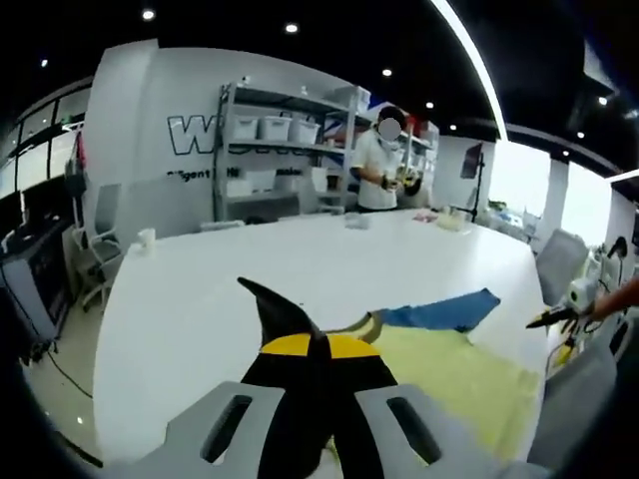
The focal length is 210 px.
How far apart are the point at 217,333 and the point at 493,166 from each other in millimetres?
6126

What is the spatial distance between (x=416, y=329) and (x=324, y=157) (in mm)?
3033

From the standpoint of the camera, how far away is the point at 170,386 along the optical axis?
0.641 ft

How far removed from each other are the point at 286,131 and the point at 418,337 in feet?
6.914

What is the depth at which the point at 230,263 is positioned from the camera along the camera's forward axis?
59.2 cm

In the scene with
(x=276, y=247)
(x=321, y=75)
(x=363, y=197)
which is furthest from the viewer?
(x=321, y=75)

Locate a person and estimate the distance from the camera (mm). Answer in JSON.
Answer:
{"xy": [380, 166], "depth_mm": 1520}

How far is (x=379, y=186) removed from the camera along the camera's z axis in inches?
60.16

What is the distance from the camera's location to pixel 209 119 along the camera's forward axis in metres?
1.890

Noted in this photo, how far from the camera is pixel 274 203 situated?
265.3cm

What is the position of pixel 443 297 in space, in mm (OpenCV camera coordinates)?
(336, 165, 511)

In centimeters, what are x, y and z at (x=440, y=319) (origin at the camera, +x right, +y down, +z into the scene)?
(27.1, 18.7, 41.2)

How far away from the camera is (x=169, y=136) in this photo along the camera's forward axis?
165.2 cm

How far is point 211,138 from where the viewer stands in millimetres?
1994

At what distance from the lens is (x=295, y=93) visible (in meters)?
1.852

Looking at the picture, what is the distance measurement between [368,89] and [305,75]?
139.3cm

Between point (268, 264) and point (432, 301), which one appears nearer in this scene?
point (432, 301)

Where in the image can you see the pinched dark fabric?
[277,311]

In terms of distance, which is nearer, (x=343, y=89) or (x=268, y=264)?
(x=268, y=264)
